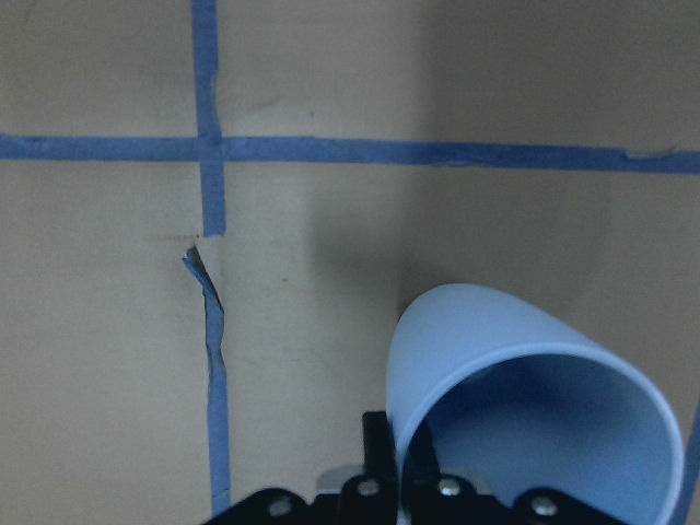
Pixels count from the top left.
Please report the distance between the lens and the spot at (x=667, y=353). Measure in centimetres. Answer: 24.3
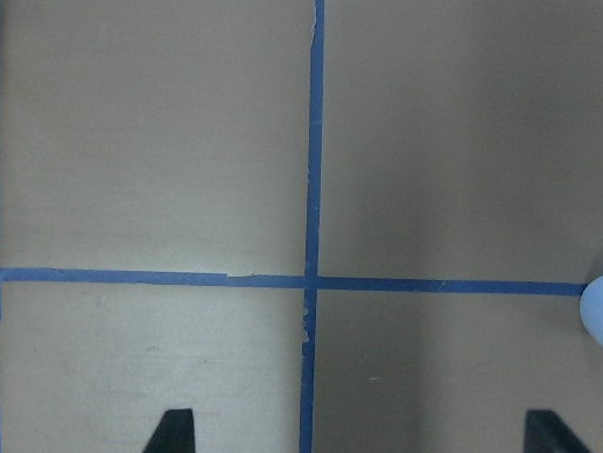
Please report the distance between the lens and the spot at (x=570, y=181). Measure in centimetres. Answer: 40.8
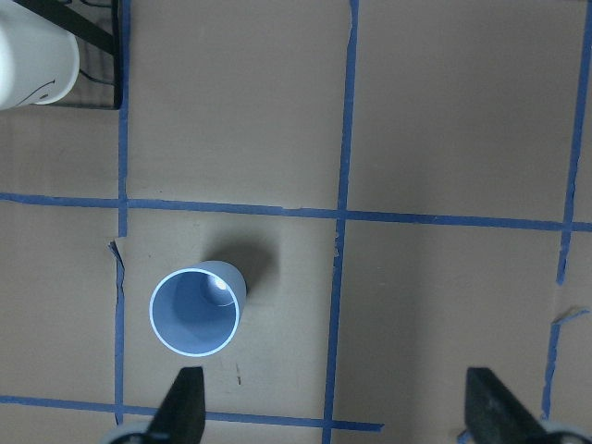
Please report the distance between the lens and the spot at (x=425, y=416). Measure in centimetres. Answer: 48.2
